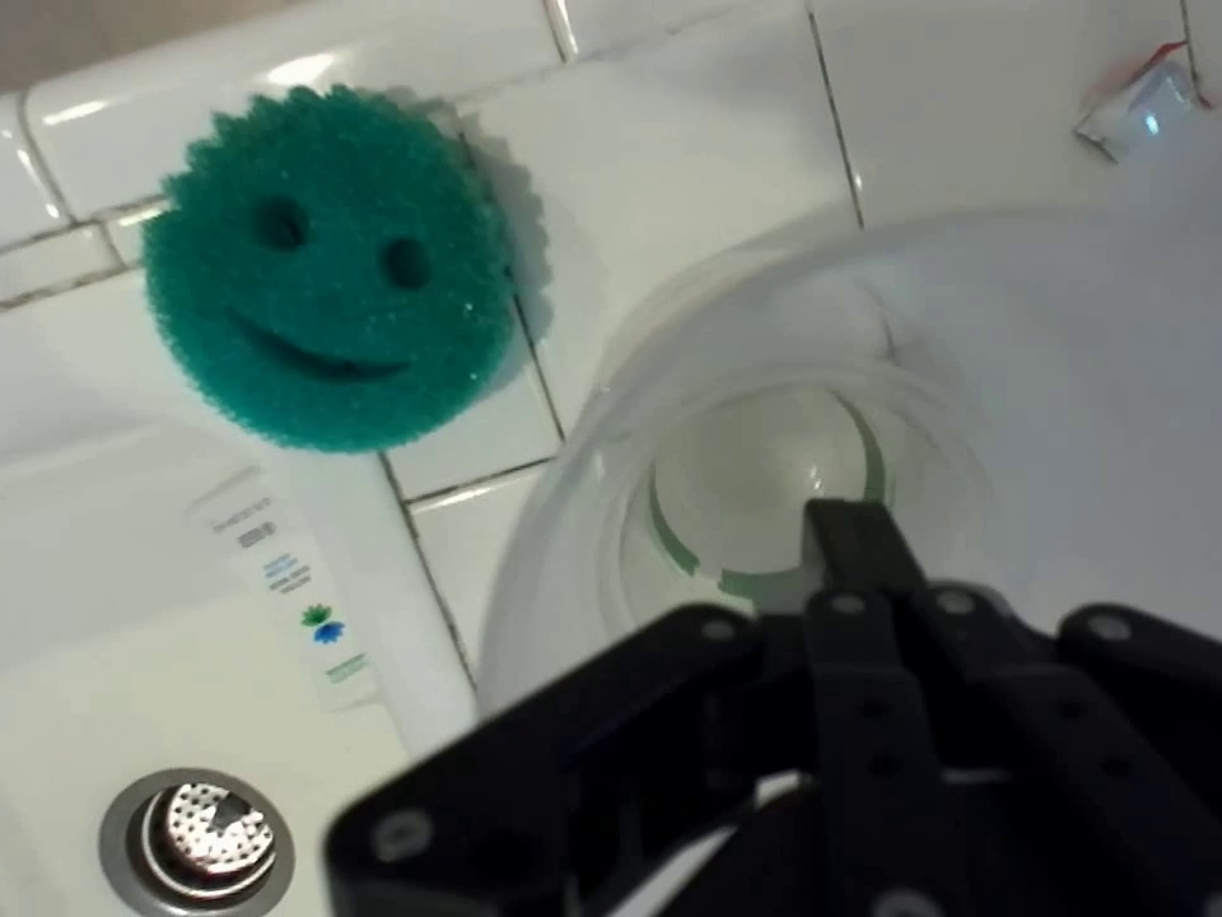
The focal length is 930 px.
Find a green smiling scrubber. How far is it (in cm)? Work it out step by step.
Location: (327, 259)
Edge pixels: (286, 96), (371, 449)
Size in the image = √((371 − 286)² + (449 − 96)²) = 363 px
True size ≈ 9.4 cm
Depth = focal length × true size ÷ size in the image = 930 × 9.4 ÷ 363 = 24.1 cm
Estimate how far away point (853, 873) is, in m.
0.07
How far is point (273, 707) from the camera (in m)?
0.53
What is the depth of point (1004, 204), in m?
0.29
